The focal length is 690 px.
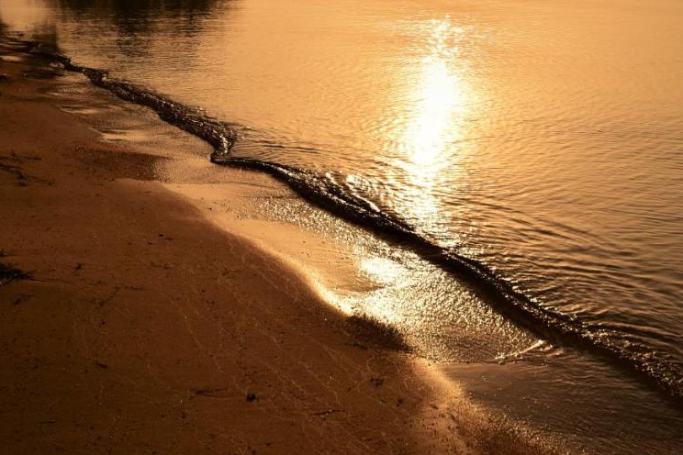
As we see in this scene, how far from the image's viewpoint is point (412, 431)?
15.6 feet

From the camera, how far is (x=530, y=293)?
7.05m

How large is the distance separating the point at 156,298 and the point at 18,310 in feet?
3.36

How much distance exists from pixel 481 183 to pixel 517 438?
6102mm

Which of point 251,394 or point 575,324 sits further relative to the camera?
point 575,324

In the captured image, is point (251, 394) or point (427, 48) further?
point (427, 48)

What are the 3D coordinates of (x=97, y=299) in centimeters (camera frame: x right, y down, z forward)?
(-195, 58, 599)

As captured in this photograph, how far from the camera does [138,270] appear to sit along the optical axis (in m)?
6.71

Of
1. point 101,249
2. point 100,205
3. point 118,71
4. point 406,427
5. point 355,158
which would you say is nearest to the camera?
point 406,427

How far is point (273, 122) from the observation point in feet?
46.5

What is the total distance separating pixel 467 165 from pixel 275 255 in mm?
4865

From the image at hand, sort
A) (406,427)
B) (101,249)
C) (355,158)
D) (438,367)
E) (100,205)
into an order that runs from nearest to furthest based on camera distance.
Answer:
(406,427) → (438,367) → (101,249) → (100,205) → (355,158)

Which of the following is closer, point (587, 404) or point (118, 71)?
point (587, 404)

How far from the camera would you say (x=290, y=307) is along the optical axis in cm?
639

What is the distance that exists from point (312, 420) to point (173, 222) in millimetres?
4045

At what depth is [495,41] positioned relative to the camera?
1072 inches

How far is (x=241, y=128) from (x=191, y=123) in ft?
3.42

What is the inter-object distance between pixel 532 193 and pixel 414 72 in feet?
35.9

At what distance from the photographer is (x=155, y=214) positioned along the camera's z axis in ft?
27.4

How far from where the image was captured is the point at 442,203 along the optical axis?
9.61m

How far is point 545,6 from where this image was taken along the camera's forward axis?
44.6m

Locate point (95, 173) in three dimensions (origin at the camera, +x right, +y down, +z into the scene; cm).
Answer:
(-328, -74, 985)

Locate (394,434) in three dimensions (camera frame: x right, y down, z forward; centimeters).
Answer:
(37, 139, 471)
